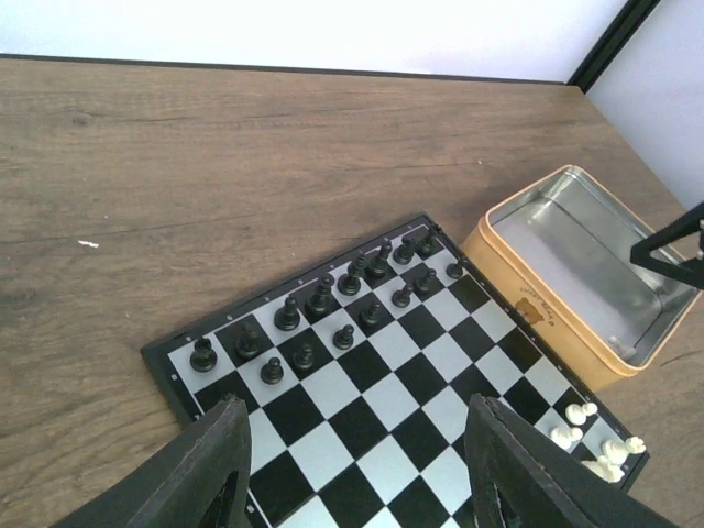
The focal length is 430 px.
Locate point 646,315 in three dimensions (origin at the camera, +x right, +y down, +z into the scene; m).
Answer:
(0.306, 0.050, 0.450)

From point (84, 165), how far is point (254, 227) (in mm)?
158

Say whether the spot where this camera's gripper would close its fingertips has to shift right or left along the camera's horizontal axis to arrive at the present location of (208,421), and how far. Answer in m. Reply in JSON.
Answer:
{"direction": "left", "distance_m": 0.028}

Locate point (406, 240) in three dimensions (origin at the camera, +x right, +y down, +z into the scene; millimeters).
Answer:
(43, -24, 371)

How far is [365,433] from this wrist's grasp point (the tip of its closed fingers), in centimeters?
21.3

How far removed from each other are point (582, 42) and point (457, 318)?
2.015 ft

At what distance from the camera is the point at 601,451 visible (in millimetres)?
333

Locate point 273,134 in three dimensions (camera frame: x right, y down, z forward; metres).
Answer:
(-0.089, -0.142, 0.461)

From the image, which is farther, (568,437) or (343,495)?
(568,437)

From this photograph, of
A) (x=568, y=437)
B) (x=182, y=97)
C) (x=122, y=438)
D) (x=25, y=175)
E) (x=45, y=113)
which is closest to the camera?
(x=122, y=438)

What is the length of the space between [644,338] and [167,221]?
0.46 meters

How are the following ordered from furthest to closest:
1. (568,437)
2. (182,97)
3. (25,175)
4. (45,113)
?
(182,97) > (45,113) > (25,175) > (568,437)

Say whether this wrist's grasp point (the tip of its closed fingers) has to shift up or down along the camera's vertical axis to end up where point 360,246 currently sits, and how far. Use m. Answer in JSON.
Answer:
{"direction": "up", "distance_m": 0.053}

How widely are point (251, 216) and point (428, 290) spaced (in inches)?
6.79

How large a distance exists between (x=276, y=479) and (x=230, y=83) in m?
0.42

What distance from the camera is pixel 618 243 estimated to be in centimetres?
48.0

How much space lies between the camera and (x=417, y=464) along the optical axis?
29.0 cm

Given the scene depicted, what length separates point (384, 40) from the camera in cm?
58.3

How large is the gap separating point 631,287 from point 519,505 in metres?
0.49

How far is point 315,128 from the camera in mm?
485

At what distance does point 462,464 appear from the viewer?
29.8 cm

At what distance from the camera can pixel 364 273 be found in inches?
14.51

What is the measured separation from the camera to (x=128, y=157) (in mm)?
393

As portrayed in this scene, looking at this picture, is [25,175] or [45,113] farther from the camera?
[45,113]

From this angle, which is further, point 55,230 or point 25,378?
point 55,230

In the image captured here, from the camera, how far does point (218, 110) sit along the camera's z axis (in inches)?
18.09

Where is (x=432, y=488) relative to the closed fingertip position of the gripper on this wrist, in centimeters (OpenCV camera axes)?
(5.0, 11.2, 18.9)
